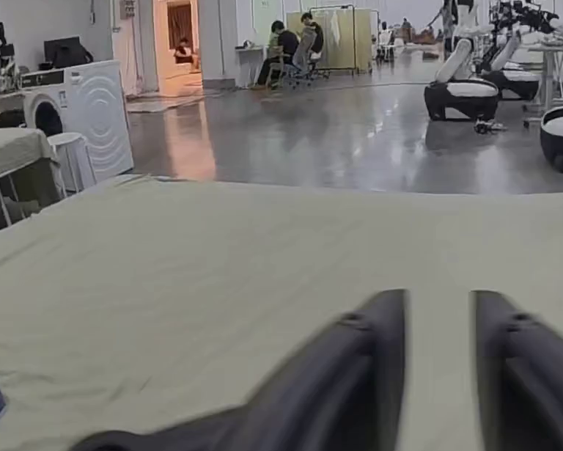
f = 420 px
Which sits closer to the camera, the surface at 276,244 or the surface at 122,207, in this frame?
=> the surface at 276,244
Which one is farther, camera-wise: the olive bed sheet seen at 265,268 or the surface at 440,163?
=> the surface at 440,163
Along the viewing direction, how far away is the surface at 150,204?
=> 121 centimeters
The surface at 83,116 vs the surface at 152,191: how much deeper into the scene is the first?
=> 142 centimeters
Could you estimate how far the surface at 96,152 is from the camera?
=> 291 centimeters
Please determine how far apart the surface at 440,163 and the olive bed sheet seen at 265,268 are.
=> 219 centimeters
